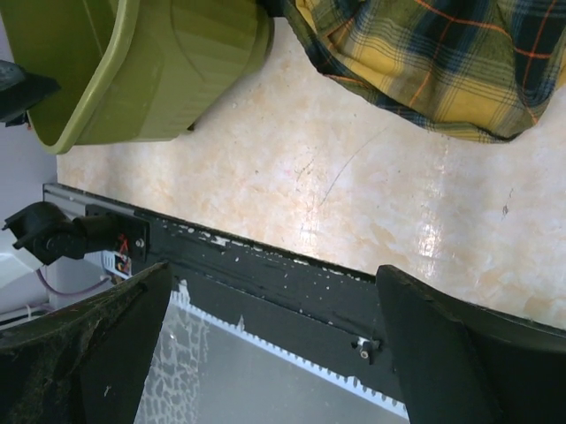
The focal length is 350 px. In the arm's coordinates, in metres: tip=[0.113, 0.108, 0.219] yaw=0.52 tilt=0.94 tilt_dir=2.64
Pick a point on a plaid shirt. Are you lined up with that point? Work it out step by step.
Plaid shirt: at (466, 68)
Going straight down, the gripper lands at: (410, 216)
Offset right in the picture ~ 0.042 m
Offset up in the picture ~ 0.125 m
Picture right, in the arm's axes = (cos(yaw), sin(yaw)) = (cos(0.52), sin(0.52)) = (0.868, 0.497)
Picture up, in the arm's axes = (-sin(yaw), cos(yaw)) = (-0.497, 0.868)
Move = offset right * picture right + offset up * picture up = 0.042 * (0.868, 0.497) + 0.125 * (-0.497, 0.868) = (-0.026, 0.129) m
New position = tip + move = (0.113, 0.108) + (-0.026, 0.129) = (0.087, 0.237) m
Length of the move = sqrt((-0.026)**2 + 0.129**2) = 0.132 m
Lined up (within 0.02 m)? 0.132 >= 0.02, so no
